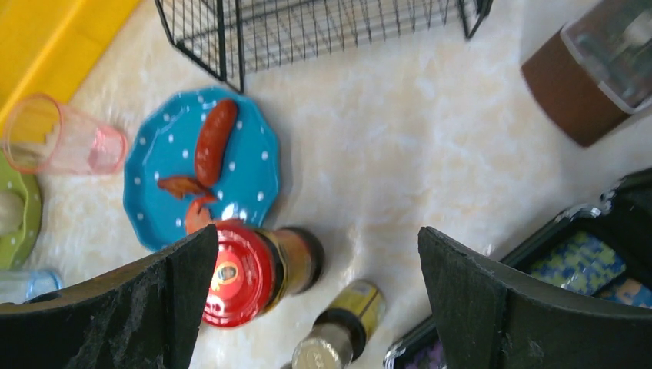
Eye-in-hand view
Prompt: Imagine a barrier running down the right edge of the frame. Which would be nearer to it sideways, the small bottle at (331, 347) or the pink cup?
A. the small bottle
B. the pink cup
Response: A.

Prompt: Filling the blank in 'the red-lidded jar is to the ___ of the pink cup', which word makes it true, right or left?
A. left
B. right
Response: B.

